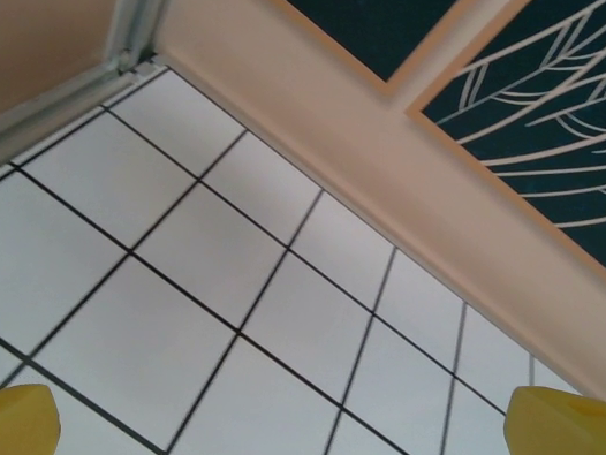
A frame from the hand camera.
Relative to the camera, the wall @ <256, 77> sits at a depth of 478mm.
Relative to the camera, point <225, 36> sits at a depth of 463mm.
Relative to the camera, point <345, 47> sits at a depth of 428mm.
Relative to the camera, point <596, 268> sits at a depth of 471mm.
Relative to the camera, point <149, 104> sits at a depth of 418mm.
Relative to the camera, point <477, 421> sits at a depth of 420mm.
